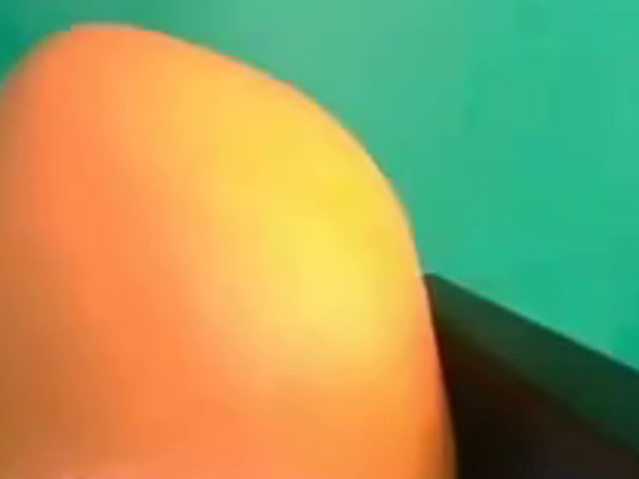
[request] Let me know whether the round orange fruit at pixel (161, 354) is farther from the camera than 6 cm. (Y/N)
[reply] Y.
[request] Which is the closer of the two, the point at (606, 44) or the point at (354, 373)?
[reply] The point at (354, 373).
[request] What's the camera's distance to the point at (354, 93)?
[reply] 19.2 cm.
